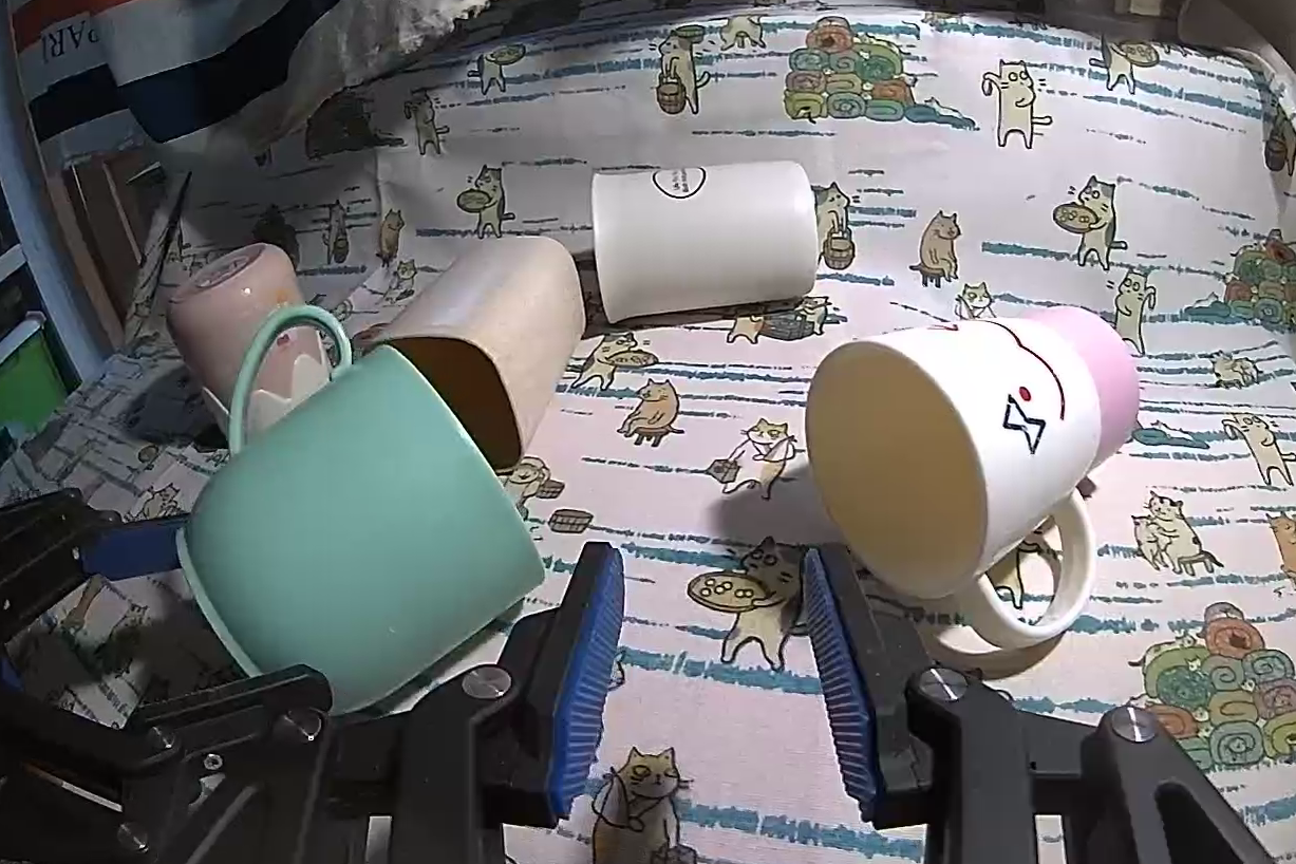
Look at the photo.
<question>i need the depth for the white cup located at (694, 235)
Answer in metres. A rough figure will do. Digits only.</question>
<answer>0.31</answer>
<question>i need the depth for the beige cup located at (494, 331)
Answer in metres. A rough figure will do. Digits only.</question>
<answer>0.24</answer>
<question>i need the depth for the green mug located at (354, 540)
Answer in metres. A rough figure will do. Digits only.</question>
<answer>0.14</answer>
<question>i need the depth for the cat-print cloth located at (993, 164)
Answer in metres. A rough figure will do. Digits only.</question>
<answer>0.33</answer>
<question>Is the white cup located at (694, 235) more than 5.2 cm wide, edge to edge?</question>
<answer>yes</answer>
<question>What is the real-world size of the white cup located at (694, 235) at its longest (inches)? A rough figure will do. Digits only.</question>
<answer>4</answer>
